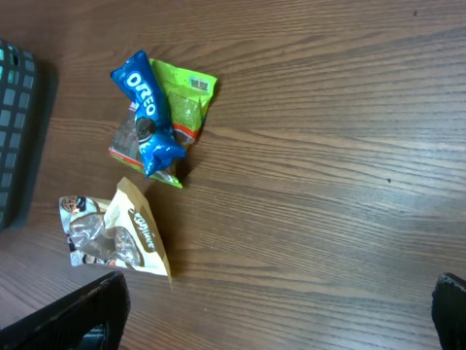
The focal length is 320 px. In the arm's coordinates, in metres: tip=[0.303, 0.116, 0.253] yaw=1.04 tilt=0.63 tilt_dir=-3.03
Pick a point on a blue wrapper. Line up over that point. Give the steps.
Blue wrapper: pixel (133, 78)
Spot straight below the gripper: (379, 221)
Error right in the picture ≈ -0.299 m
Error up in the picture ≈ 0.177 m
Picture right, in the arm's axes = (cos(yaw), sin(yaw)) = (cos(1.04), sin(1.04)) = (0.506, 0.862)
Picture up, in the arm's axes = (-sin(yaw), cos(yaw)) = (-0.862, 0.506)
Move = error right · picture right + error up · picture up = -0.299 · (0.506, 0.862) + 0.177 · (-0.862, 0.506) = (-0.304, -0.168) m
Target = tip + move = (0.303, 0.116) + (-0.304, -0.168) = (-0.001, -0.052) m
Length of the move = √((-0.304)² + (-0.168)²) = 0.347 m
Lined up before moving (within 0.02 m)? 0.347 ≥ 0.02, so no
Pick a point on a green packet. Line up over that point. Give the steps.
Green packet: pixel (187, 86)
Spot straight below the gripper: (379, 221)
Error right in the picture ≈ -0.257 m
Error up in the picture ≈ 0.179 m
Picture right, in the arm's axes = (cos(yaw), sin(yaw)) = (cos(1.04), sin(1.04)) = (0.506, 0.862)
Picture up, in the arm's axes = (-sin(yaw), cos(yaw)) = (-0.862, 0.506)
Move = error right · picture right + error up · picture up = -0.257 · (0.506, 0.862) + 0.179 · (-0.862, 0.506) = (-0.284, -0.131) m
Target = tip + move = (0.303, 0.116) + (-0.284, -0.131) = (0.019, -0.015) m
Length of the move = √((-0.284)² + (-0.131)²) = 0.313 m
Lined up before moving (within 0.02 m)? 0.313 ≥ 0.02, so no
